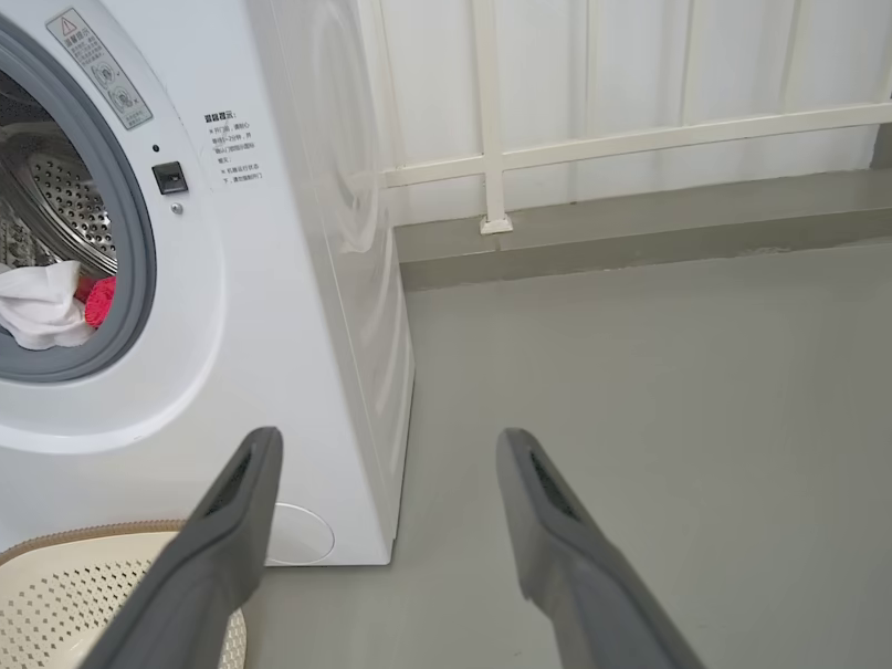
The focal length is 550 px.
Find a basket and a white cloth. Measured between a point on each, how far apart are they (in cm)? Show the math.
Basket: at (50, 589), depth: about 62.5 cm
White cloth: at (35, 307), depth: about 57.8 cm
Offset across the image: about 31.7 cm
Depth offset = 62.5 - 57.8 = 4.7 cm
Total distance = sqrt(offset across the image^2 + depth offset^2) = sqrt(31.7^2 + 4.7^2) = 32.0 cm
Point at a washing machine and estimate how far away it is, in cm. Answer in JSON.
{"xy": [109, 138], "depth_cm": 40.1}
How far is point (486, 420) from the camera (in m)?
0.850
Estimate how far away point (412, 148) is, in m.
1.282
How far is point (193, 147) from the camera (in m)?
0.378
